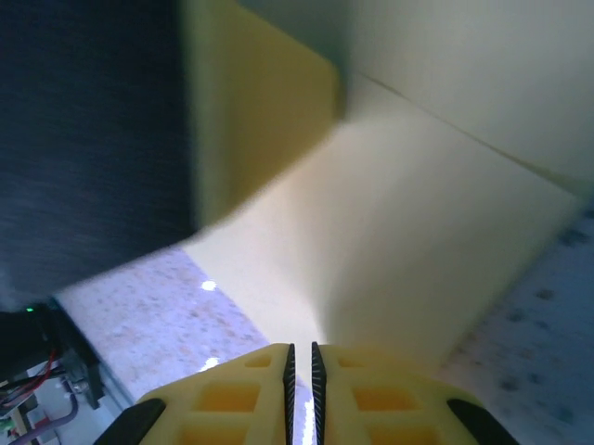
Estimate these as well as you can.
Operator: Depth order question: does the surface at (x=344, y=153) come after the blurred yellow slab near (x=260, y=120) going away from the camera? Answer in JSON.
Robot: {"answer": true}
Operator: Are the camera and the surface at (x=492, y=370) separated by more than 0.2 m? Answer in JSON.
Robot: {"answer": false}
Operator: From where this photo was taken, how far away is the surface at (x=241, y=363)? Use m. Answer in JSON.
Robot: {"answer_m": 0.077}
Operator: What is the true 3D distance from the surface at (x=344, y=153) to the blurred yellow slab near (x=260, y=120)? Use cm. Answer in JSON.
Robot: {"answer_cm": 3.1}
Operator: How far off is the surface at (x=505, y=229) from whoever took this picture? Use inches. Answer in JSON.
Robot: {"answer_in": 2.6}
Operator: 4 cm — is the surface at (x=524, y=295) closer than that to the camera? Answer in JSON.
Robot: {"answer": false}
